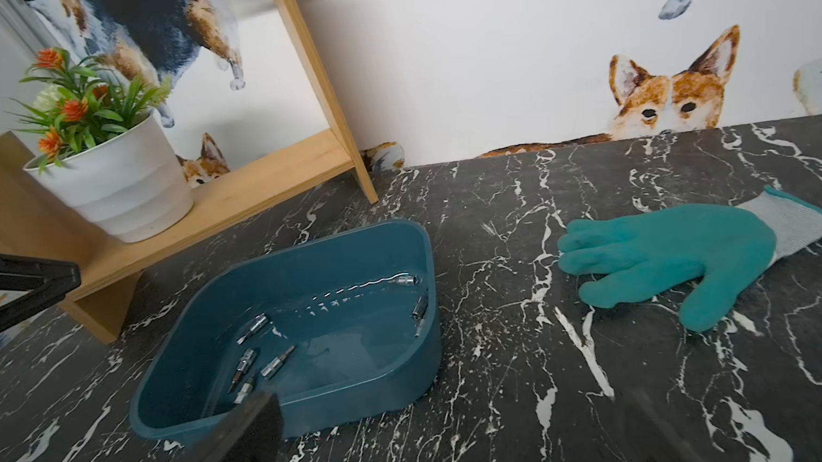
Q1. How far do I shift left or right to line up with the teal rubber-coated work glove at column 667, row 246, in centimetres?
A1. 19.0 right

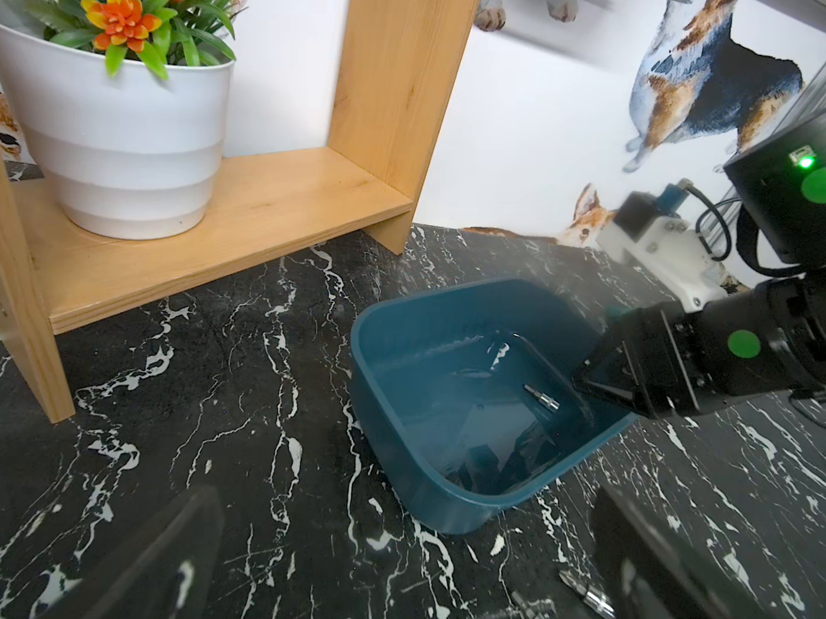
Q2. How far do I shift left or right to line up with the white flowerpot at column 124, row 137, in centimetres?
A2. 16.1 left

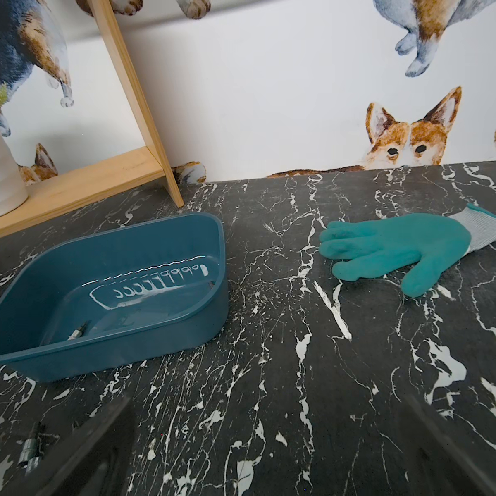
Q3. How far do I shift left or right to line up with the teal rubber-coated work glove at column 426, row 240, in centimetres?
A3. 18.8 right

